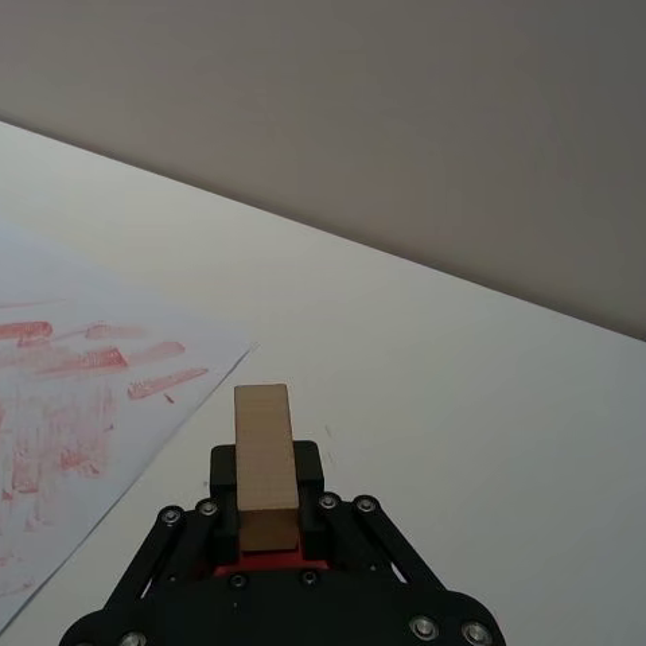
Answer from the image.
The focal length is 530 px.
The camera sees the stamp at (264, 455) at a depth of 6.1 inches.
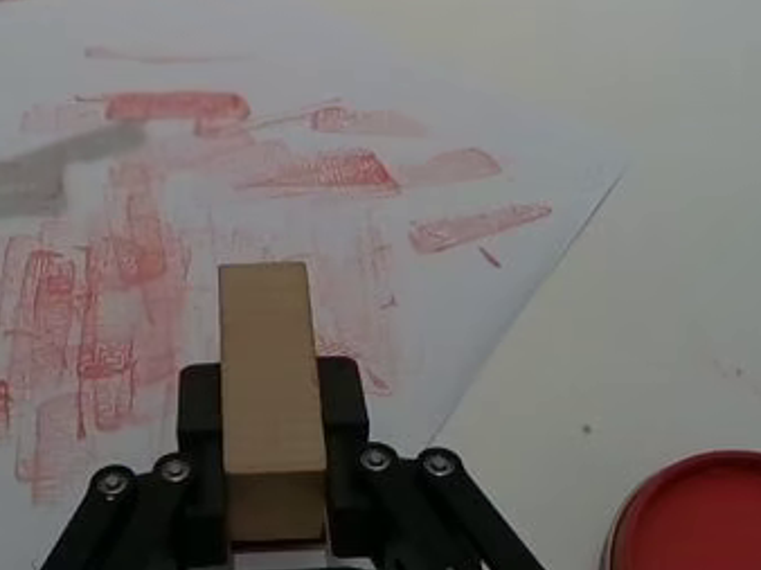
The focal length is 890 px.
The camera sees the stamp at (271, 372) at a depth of 6.1 inches.
